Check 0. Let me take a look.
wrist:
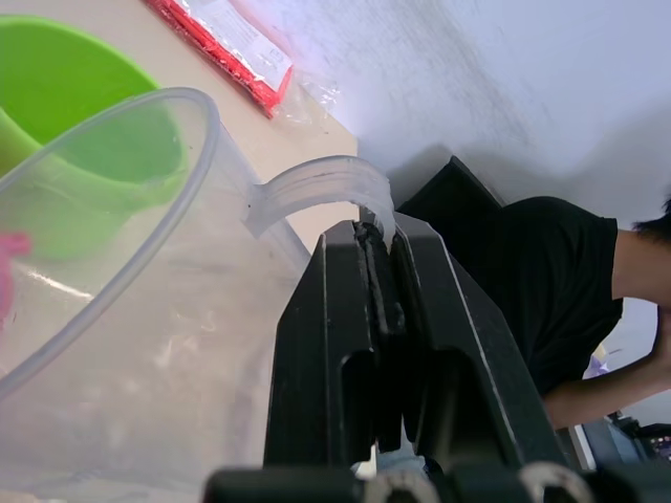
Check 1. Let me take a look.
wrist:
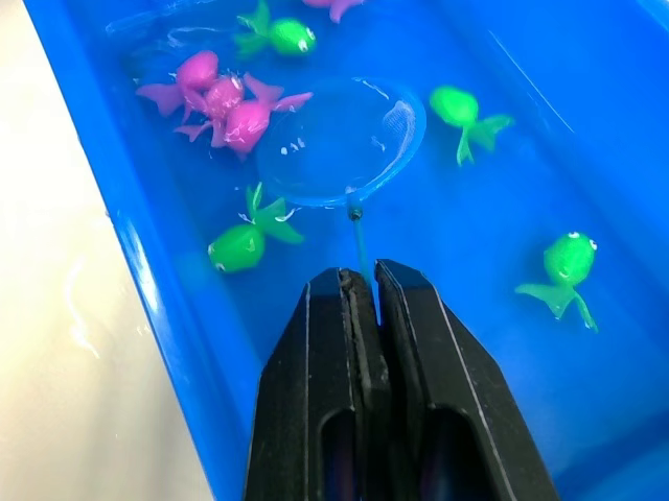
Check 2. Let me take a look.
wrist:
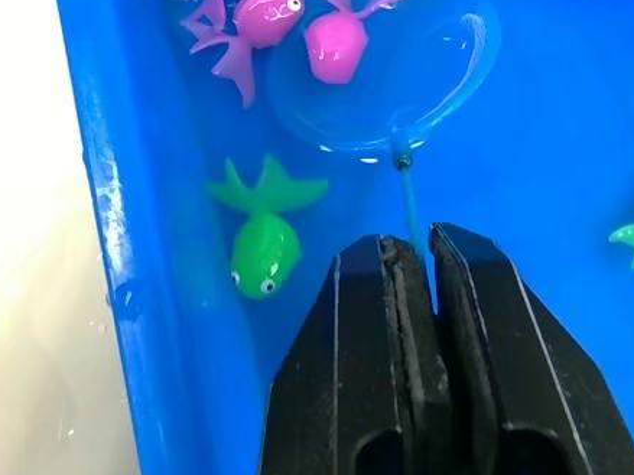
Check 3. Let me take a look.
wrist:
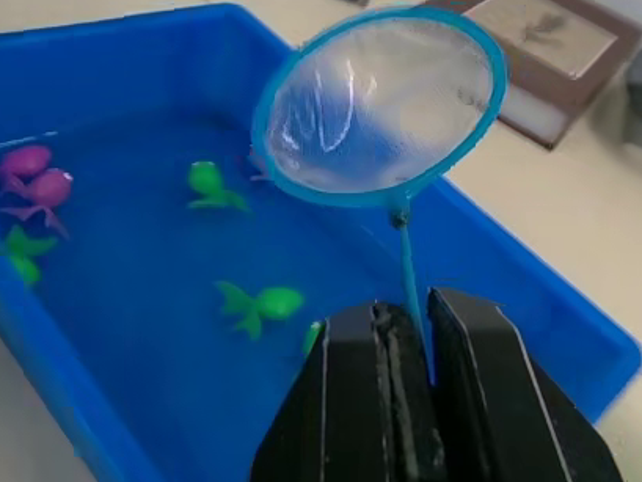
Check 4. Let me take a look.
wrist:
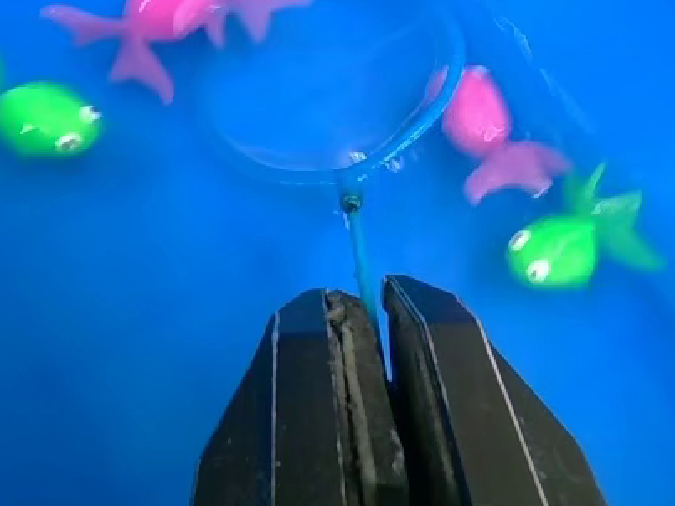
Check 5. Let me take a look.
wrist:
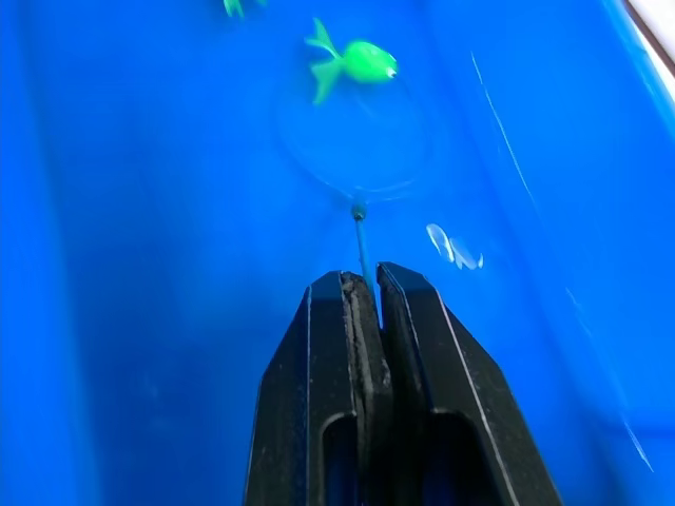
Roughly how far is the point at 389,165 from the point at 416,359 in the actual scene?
0.107 m
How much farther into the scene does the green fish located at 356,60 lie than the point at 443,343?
0.092 m
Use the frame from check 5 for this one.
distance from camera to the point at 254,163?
0.143 m
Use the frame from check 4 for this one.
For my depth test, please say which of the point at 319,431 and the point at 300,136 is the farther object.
the point at 300,136
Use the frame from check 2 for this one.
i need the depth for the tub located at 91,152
0.100 m
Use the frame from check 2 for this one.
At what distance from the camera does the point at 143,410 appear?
0.088 m
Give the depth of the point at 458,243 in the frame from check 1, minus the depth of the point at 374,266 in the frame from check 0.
0.098 m
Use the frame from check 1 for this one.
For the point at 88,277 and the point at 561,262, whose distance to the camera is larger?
the point at 88,277
